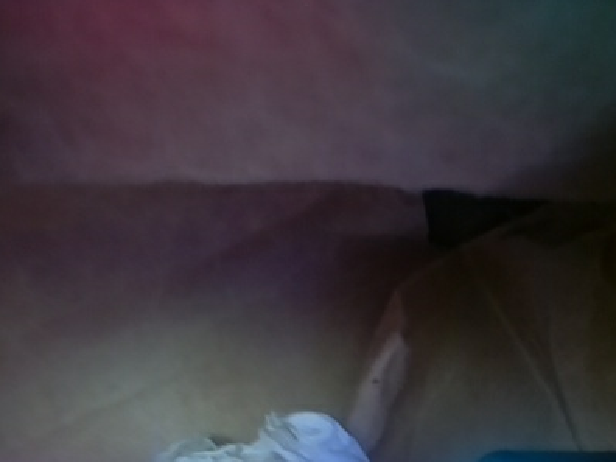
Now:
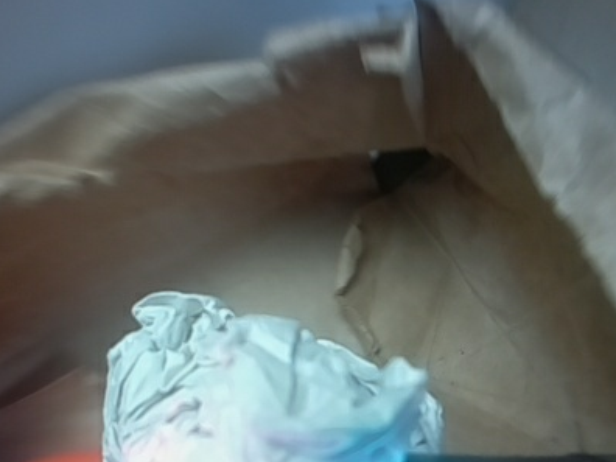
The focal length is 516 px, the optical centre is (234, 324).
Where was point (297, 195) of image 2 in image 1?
[275, 230]
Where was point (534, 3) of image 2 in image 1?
out of view
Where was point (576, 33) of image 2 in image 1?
out of view
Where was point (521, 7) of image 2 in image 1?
out of view
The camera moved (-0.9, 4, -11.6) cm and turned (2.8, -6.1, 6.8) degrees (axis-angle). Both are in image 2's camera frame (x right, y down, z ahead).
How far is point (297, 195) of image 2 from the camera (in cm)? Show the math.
Same point in image 1: (275, 230)
Lens distortion: small
With the camera's turn undone = (275, 230) rotated by (-2.8, 6.1, -6.8) degrees = (320, 247)
Parallax in y = 247 - 195 = 52 px
Pixels from centre = 247 - 324 = -77 px
Depth = (focal length * move down - pixels from centre * move ahead) / parallax = (516 * 4 - (-77) * (-11.6)) / 52 = (2064 - 893.2) / 52 = 1170.8 / 52 = 22.5 cm
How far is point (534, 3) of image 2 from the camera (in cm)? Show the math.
Same point in image 1: out of view, so can't triangulate
Depth ≈ 19.5 cm
